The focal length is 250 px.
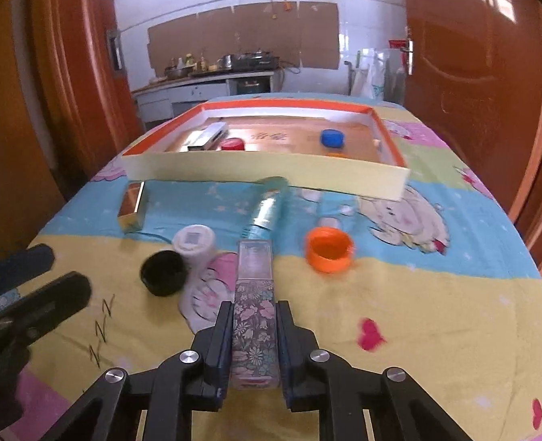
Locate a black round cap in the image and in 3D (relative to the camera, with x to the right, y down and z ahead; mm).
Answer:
(163,272), at (-68, 32, 143)

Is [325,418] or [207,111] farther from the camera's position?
[207,111]

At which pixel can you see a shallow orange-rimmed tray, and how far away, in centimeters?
(261,168), 21.9 centimeters

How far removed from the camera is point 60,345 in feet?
0.33

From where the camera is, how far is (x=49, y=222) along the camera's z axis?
0.684 ft

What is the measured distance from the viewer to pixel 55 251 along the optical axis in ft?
0.55

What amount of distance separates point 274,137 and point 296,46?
205.7 cm

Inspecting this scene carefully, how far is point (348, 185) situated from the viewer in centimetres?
20.9

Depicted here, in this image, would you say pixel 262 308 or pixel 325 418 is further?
pixel 262 308

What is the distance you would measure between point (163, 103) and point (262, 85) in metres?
0.82

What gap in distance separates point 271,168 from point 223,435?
0.20 metres

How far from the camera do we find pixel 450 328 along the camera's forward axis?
4.25 inches

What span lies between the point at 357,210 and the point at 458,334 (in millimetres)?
124

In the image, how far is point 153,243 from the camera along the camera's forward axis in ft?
0.57

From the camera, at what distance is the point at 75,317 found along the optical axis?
0.12 metres

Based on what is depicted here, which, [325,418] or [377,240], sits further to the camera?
[377,240]

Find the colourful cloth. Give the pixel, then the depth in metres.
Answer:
[402,291], 0.132 metres

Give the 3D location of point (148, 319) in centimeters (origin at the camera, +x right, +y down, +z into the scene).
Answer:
(-7.1, 5.6, 12.2)

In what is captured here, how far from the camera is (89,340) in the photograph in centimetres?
10.7

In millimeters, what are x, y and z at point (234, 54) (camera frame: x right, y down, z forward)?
(-304, -1527, 1884)
